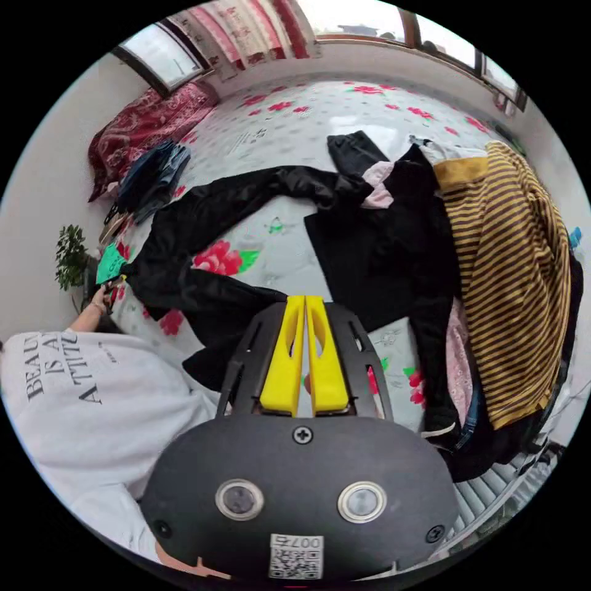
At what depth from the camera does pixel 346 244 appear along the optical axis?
0.392 metres

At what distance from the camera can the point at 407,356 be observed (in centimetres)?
32.8

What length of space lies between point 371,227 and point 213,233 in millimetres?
462

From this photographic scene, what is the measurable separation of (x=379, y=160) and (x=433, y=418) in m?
0.698

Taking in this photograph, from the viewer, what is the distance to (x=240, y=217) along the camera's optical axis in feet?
1.558

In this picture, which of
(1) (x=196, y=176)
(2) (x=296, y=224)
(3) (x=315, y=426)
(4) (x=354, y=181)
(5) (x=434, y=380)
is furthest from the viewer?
(1) (x=196, y=176)

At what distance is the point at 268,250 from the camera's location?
0.440 meters

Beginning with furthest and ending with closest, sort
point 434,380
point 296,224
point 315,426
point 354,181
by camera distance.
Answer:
point 296,224, point 354,181, point 434,380, point 315,426

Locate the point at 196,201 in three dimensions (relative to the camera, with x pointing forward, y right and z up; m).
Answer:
(0.517, -0.372, 0.370)

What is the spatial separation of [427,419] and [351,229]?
47.7 centimetres

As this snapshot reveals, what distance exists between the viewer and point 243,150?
0.562 metres

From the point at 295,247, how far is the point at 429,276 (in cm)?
32.3

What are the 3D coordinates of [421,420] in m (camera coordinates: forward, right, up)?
(0.288, 0.300, -0.287)

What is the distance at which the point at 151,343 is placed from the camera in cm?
50.2

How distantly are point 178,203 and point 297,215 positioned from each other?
51.0 centimetres

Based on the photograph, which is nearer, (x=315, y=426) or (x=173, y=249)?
(x=315, y=426)

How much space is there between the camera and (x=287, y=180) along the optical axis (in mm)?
434

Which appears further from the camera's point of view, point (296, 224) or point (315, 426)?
point (296, 224)

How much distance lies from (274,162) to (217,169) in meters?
0.291

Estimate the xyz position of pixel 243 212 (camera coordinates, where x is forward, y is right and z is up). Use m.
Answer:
(0.469, -0.161, 0.269)

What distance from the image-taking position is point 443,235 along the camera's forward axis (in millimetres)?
249

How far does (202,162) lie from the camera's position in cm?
62.9

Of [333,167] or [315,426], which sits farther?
[333,167]
